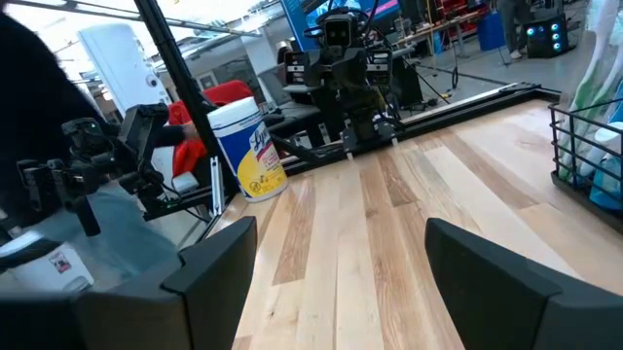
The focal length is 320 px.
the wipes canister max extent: 21 cm.
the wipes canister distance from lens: 64 cm.
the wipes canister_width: 10 cm.
